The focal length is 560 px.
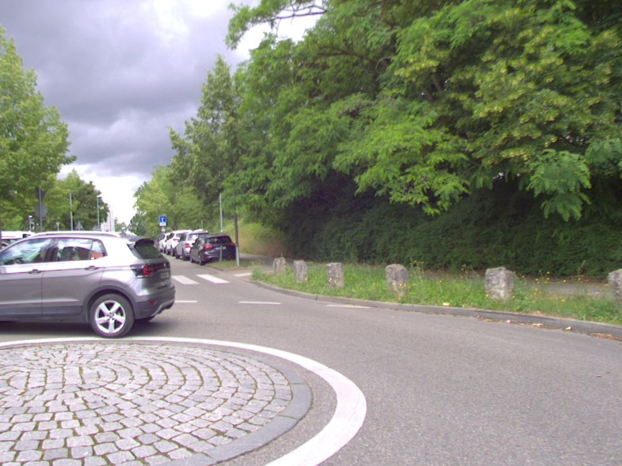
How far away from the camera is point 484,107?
13.0 metres

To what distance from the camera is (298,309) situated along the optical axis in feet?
35.1

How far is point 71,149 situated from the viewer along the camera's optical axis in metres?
20.3

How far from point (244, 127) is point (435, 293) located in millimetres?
14329

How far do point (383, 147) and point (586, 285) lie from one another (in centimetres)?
476

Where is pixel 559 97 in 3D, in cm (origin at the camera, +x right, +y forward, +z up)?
(433, 1078, 235)

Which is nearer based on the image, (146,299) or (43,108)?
(146,299)

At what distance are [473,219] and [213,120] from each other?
11864mm

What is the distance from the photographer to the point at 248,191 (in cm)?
2217

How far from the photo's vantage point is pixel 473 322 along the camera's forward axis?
9.31 meters

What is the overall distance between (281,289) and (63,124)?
10.9 meters

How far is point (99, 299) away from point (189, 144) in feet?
52.3

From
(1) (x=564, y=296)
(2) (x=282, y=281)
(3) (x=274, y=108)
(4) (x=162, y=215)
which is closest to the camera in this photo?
(1) (x=564, y=296)

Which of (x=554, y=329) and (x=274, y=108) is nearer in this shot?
(x=554, y=329)

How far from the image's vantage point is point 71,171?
3522cm

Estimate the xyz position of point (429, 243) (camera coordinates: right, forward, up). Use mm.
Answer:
(3386, 17265, -302)

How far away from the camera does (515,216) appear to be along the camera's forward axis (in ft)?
49.9

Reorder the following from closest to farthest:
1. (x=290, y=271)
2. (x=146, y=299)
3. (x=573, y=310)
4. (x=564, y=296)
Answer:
(x=146, y=299) → (x=573, y=310) → (x=564, y=296) → (x=290, y=271)

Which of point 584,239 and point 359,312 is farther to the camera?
point 584,239

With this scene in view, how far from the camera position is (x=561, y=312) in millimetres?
9320

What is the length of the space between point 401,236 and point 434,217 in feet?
5.05

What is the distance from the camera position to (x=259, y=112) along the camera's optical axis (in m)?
23.0

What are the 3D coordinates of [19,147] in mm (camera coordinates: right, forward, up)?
(-10544, 19038, 3022)
